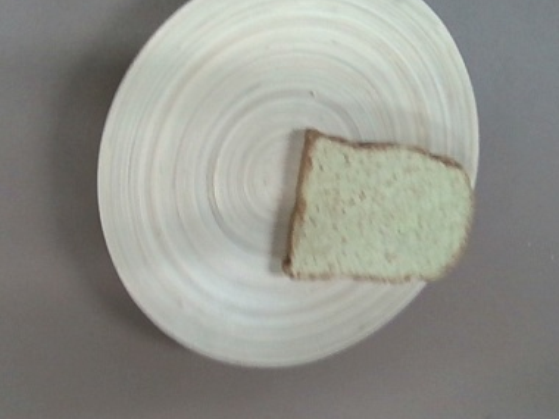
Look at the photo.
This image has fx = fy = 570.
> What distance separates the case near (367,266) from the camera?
This photo doesn't show any case.
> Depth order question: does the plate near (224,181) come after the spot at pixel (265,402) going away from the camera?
No.
